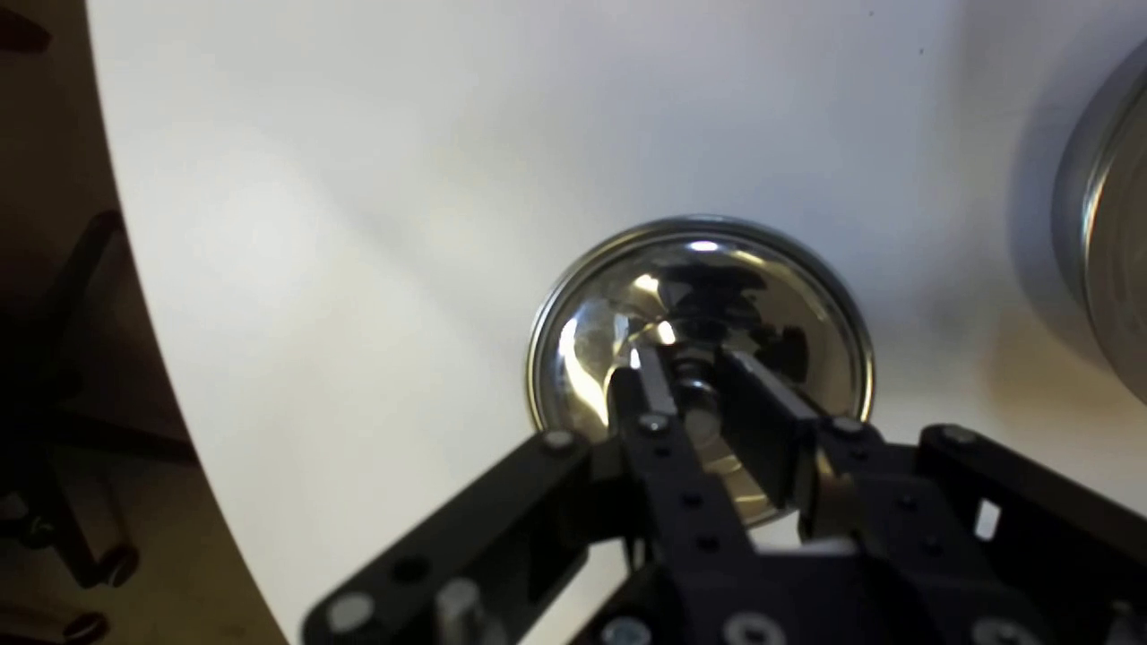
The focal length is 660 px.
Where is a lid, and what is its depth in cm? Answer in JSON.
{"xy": [694, 276], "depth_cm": 16.9}
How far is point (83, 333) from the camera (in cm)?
111.8
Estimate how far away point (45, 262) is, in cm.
108.5
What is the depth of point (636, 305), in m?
0.173
